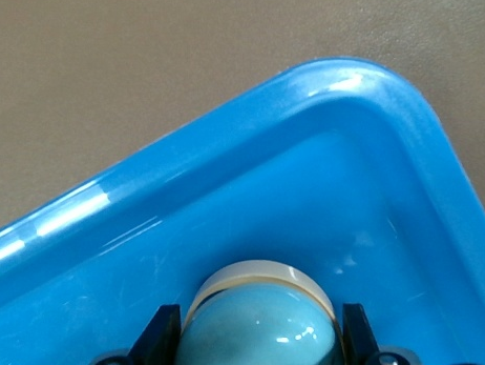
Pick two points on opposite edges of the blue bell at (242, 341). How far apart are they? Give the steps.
True size ≈ 5.3 cm
Opposite edges: (180, 341), (341, 341)
Size in pixels = 341 − 180 = 161 px
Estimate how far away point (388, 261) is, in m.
0.17
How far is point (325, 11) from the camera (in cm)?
16.1
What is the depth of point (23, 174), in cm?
16.5
